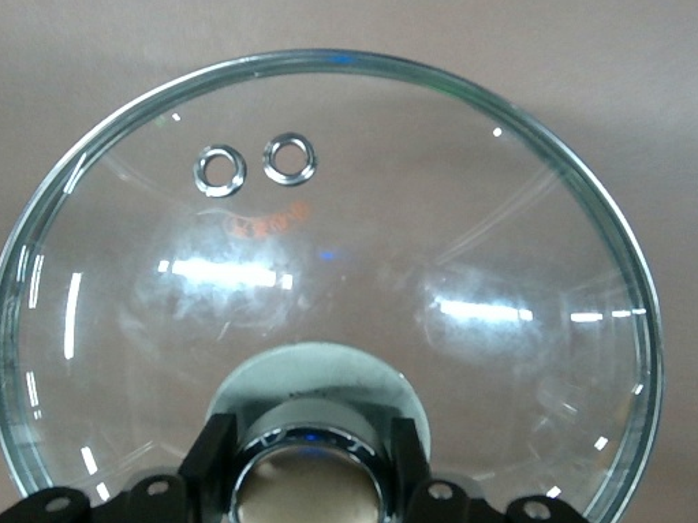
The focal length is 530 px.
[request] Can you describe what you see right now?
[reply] A clear round glass lid lies on a plain brownish surface, with two small shiny metal rings near its upper left and black gripper parts at the bottom.
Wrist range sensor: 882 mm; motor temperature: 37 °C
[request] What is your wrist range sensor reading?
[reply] 882 mm
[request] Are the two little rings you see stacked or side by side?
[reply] Side by side
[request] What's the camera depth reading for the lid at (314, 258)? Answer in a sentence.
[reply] It's roughly 25.5 centimeters from the lens.
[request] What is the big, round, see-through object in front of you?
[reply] A glass lid
